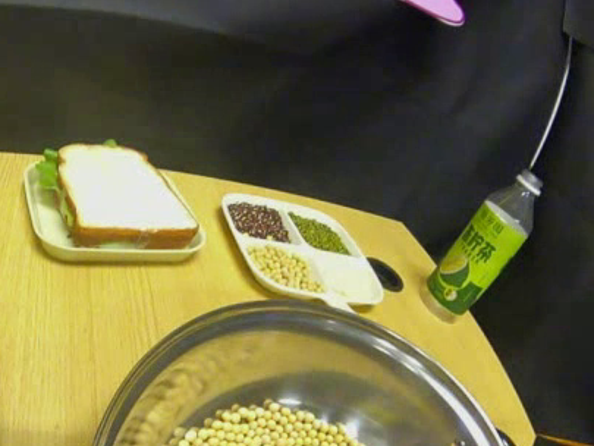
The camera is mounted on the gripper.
From where this photo was taken, how far away is the sandwich plate (cm)? Return JSON.
=> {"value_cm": 34}
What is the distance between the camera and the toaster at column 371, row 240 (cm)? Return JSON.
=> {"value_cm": null}
Tell me the distance from the viewpoint to the spot at column 33, row 184. (Unit: cm) Return JSON.
=> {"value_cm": 36}
Tell me the depth offset from the steel pot at column 415, row 440 to the spot at column 452, row 278. (Unit: cm) Return JSON.
=> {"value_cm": 19}
